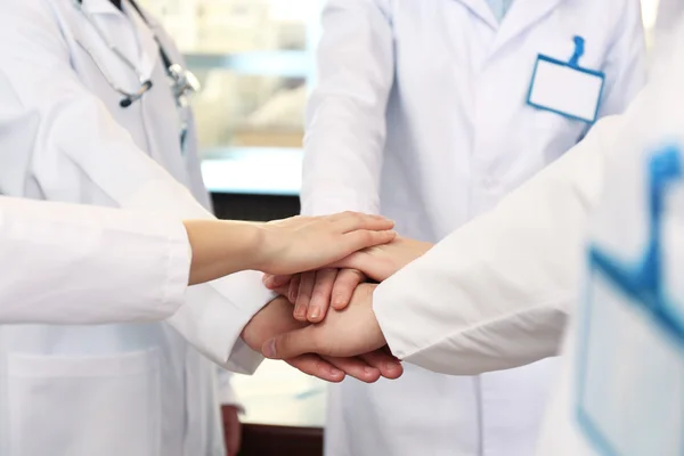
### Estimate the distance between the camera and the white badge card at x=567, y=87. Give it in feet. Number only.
6.2

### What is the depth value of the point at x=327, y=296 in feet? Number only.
5.6

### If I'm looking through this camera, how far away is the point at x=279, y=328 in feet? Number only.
5.8

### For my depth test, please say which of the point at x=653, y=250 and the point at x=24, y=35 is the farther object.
point at x=24, y=35

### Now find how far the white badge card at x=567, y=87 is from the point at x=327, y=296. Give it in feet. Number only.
1.5

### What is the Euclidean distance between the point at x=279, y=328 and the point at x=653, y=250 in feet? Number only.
2.9

